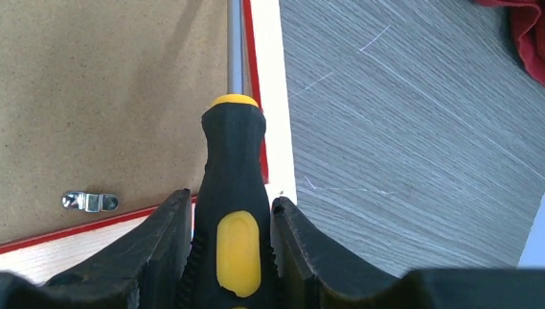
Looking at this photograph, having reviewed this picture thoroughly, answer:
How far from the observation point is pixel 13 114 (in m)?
0.15

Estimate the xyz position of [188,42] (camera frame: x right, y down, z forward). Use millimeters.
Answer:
(-39, -51, 188)

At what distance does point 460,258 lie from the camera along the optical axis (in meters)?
0.33

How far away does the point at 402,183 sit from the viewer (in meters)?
0.28

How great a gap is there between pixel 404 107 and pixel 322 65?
2.81 inches

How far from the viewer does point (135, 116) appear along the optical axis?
0.18 meters

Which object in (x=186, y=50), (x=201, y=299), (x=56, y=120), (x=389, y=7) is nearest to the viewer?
(x=201, y=299)

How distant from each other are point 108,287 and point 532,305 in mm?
61

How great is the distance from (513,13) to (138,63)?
0.27 meters

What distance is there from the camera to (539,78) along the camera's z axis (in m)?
0.34

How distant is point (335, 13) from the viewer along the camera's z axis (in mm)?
236

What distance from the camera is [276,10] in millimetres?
213

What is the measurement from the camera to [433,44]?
0.917 feet

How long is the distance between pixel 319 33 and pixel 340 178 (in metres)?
0.09

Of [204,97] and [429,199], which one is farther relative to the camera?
[429,199]

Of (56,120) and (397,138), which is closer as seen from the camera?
(56,120)

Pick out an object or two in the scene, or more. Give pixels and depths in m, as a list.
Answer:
- screwdriver (232, 169): 0.128 m

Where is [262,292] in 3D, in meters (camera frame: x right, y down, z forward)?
(-0.003, 0.035, 0.107)
